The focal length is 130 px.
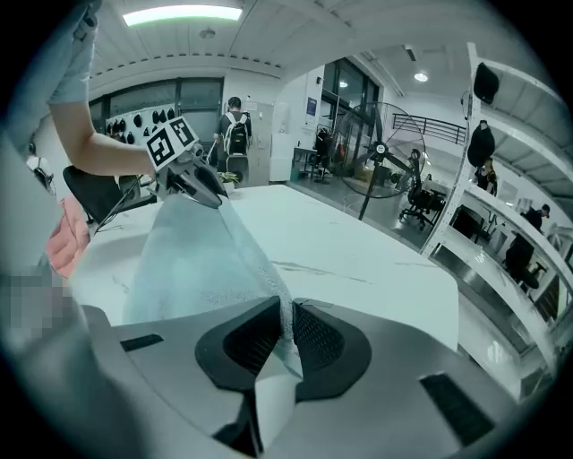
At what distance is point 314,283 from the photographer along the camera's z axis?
0.173m

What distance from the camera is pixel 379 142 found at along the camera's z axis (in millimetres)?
802

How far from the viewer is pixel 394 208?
214.4 cm

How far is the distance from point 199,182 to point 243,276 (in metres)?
0.205

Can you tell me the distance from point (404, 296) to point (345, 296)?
10.3 cm

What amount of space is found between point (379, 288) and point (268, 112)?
302.3cm

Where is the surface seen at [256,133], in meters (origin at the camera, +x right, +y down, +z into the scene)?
(-0.572, -1.849, 2.164)

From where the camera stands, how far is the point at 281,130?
2.437m

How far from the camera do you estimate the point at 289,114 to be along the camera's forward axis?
2413 mm

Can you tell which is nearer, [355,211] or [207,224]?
[207,224]

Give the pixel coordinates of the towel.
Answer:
(197, 259)

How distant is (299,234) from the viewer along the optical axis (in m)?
0.273

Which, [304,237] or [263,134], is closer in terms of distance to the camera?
[304,237]

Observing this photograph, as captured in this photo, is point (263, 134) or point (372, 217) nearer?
point (372, 217)

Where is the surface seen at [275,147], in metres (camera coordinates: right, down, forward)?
(-0.240, -1.716, 2.472)

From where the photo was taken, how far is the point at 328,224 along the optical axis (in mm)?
321

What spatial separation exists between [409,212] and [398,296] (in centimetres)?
252.1

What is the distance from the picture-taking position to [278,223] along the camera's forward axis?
30.2 cm
